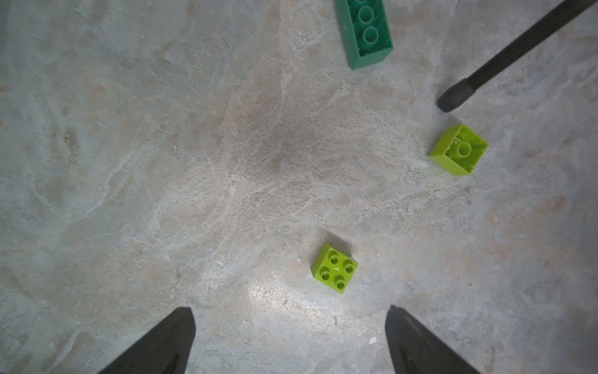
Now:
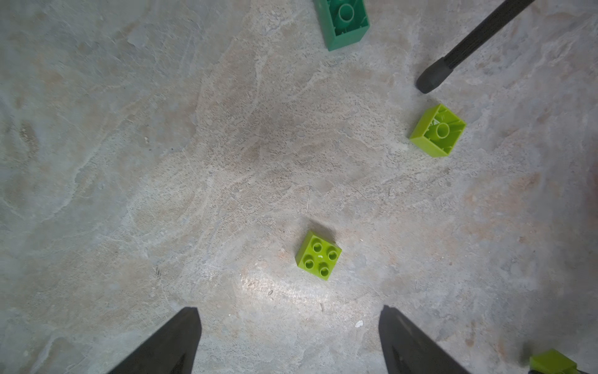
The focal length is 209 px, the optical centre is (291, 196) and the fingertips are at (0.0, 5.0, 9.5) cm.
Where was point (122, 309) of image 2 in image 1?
[142, 309]
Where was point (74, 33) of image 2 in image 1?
[118, 50]
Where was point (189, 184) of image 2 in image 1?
[213, 191]
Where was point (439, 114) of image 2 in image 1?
[460, 133]
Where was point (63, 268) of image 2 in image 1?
[91, 265]
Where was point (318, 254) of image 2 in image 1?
[335, 267]
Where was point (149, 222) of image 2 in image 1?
[172, 226]
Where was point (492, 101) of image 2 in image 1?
[515, 121]
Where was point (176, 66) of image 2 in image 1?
[207, 81]
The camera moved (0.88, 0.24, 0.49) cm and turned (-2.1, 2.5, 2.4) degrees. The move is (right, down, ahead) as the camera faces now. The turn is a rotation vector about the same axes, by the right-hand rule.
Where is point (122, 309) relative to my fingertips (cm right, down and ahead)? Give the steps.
In image 1: (142, 309)
Lens distortion: small
Corrected for the turn = (142, 309) rotated by (2.1, -2.5, -2.4) degrees = (136, 309)
Parallax in x = 136 − 122 = 14 px
Pixels from centre = 136 − 291 = -155 px
Depth = (focal length × move right − pixels from centre × move ahead) ÷ parallax = (209 × 0.88 − (-155) × 0.49) ÷ 14 = (183.92 − (-75.95)) ÷ 14 = 259.87 ÷ 14 = 18.6 cm
Right of the camera ≈ -15.0 cm
Down from the camera ≈ 9.4 cm
From the fingertips = (right, down, depth) − fingertips = (-15.0, 9.4, 18.6) − (0.0, 5.0, 9.5) = (-15.0, 4.4, 9.1) cm
If I closed now, would that point be between the fingertips? no
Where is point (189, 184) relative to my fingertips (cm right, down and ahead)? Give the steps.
In image 1: (213, 191)
Lens distortion: small
Corrected for the turn = (213, 191) rotated by (2.1, -2.5, -2.4) degrees = (202, 187)
Parallax in x = 202 − 189 = 13 px
Pixels from centre = 202 − 291 = -89 px
Depth = (focal length × move right − pixels from centre × move ahead) ÷ parallax = (209 × 0.88 − (-89) × 0.49) ÷ 13 = (183.92 − (-43.61)) ÷ 13 = 227.53 ÷ 13 = 17.5 cm
Right of the camera = (x − centre x) × depth ÷ focal length = (189 − 291) × 17.5 ÷ 209 = -8.5 cm
Down from the camera = (y − centre y) × depth ÷ focal length = (184 − 196) × 17.5 ÷ 209 = -1.0 cm
From the fingertips = (right, down, depth) − fingertips = (-8.5, -1.0, 17.5) − (0.0, 5.0, 9.5) = (-8.5, -6.0, 8.0) cm
If I closed now, would that point be between the fingertips? no
